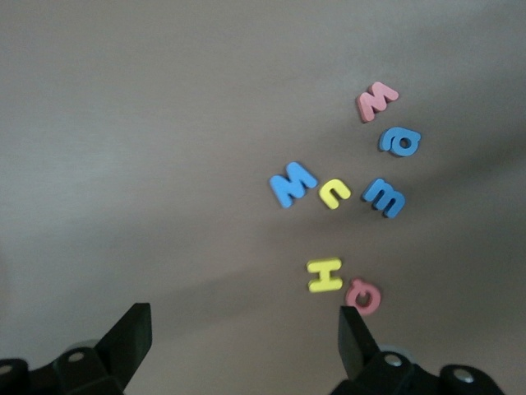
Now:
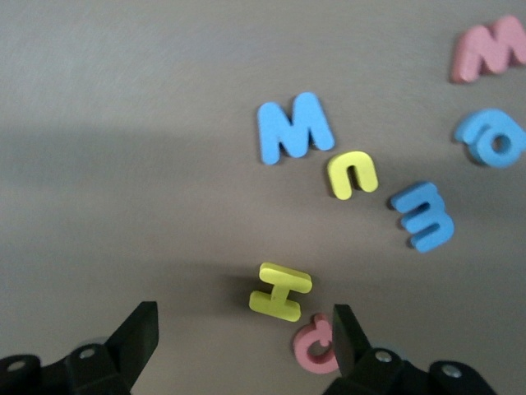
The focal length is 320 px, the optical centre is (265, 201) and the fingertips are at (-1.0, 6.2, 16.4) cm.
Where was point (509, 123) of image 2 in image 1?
[403, 130]
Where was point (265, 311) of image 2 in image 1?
[320, 289]
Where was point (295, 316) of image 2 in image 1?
[339, 285]
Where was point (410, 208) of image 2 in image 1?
[374, 196]
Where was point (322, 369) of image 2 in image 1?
[369, 309]
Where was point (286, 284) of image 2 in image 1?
[326, 268]
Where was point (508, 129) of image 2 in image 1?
[404, 134]
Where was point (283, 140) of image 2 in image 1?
[289, 191]
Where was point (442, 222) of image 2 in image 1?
[395, 196]
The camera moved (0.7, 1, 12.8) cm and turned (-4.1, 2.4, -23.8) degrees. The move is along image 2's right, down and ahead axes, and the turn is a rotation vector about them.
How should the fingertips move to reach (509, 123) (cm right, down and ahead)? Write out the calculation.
In image 1: (403, 130)
Lens distortion: small
Corrected for the turn = (403, 130) rotated by (4.1, -2.4, 23.8) degrees = (411, 167)
Shift in x = 411 − 509 = -98 px
Pixels from centre = 411 − 265 = 146 px
Depth = (focal length × move right − pixels from centre × move ahead) ÷ shift = (320 × 0.7 − 146 × 12.8) ÷ (-98) = (224 − 1868.8) ÷ (-98) = -1644.8 ÷ (-98) = 16.8 cm
Right of the camera ≈ 13.0 cm
Down from the camera ≈ -4.1 cm
Offset = (right, down, depth) − fingertips = (13.0, -4.1, 16.8) − (-1.0, 6.2, 16.4) = (14.0, -10.3, 0.4) cm
Would closing now pinch that exact spot? no
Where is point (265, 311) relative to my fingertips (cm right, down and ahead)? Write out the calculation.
In image 1: (320, 289)
Lens distortion: small
Corrected for the turn = (320, 289) rotated by (4.1, -2.4, 23.8) degrees = (271, 277)
Shift in y = 277 − 311 = -34 px
Pixels from centre = 277 − 201 = 76 px
Depth = (focal length × move down − pixels from centre × move ahead) ÷ shift = (320 × 1 − 76 × 12.8) ÷ (-34) = (320 − 972.8) ÷ (-34) = -652.8 ÷ (-34) = 19.2 cm
Right of the camera = (x − centre x) × depth ÷ focal length = (265 − 265) × 19.2 ÷ 320 = 0.0 cm
Down from the camera = (y − centre y) × depth ÷ focal length = (311 − 201) × 19.2 ÷ 320 = 6.6 cm
Offset = (right, down, depth) − fingertips = (0.0, 6.6, 19.2) − (-1.0, 6.2, 16.4) = (1.0, 0.4, 2.8) cm
Would closing now pinch that exact spot? no
